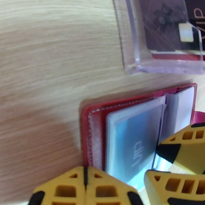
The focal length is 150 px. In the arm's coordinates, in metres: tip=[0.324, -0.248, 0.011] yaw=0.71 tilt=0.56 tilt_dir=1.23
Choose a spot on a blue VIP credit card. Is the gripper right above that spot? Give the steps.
Blue VIP credit card: at (133, 140)
Going straight down, the gripper lands at: (84, 168)
Offset right in the picture ≈ 0.033 m
Offset up in the picture ≈ 0.017 m
Picture right, in the arm's axes = (cos(yaw), sin(yaw)) = (cos(0.71), sin(0.71)) = (0.758, 0.652)
Picture up, in the arm's axes = (-sin(yaw), cos(yaw)) = (-0.652, 0.758)
Move = offset right × picture right + offset up × picture up = 0.033 × (0.758, 0.652) + 0.017 × (-0.652, 0.758) = (0.014, 0.034) m
New position = tip + move = (0.324, -0.248) + (0.014, 0.034) = (0.338, -0.214) m
Distance to move = √(0.014² + 0.034²) = 0.037 m
Lined up (within 0.02 m)? 0.037 ≥ 0.02, so no
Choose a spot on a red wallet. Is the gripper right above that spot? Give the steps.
Red wallet: at (96, 130)
Going straight down, the gripper lands at: (84, 168)
Offset right in the picture ≈ 0.006 m
Offset up in the picture ≈ 0.029 m
Picture right, in the arm's axes = (cos(yaw), sin(yaw)) = (cos(0.71), sin(0.71)) = (0.758, 0.652)
Picture up, in the arm's axes = (-sin(yaw), cos(yaw)) = (-0.652, 0.758)
Move = offset right × picture right + offset up × picture up = 0.006 × (0.758, 0.652) + 0.029 × (-0.652, 0.758) = (-0.014, 0.026) m
New position = tip + move = (0.324, -0.248) + (-0.014, 0.026) = (0.310, -0.222) m
Distance to move = √((-0.014)² + 0.026²) = 0.030 m
Lined up (within 0.02 m)? 0.030 ≥ 0.02, so no
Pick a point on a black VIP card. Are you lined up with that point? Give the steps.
Black VIP card: at (169, 18)
Going straight down, the gripper lands at: (84, 168)
Offset right in the picture ≈ 0.040 m
Offset up in the picture ≈ 0.099 m
Picture right, in the arm's axes = (cos(yaw), sin(yaw)) = (cos(0.71), sin(0.71)) = (0.758, 0.652)
Picture up, in the arm's axes = (-sin(yaw), cos(yaw)) = (-0.652, 0.758)
Move = offset right × picture right + offset up × picture up = 0.040 × (0.758, 0.652) + 0.099 × (-0.652, 0.758) = (-0.034, 0.101) m
New position = tip + move = (0.324, -0.248) + (-0.034, 0.101) = (0.290, -0.147) m
Distance to move = √((-0.034)² + 0.101²) = 0.107 m
Lined up (within 0.02 m)? 0.107 ≥ 0.02, so no
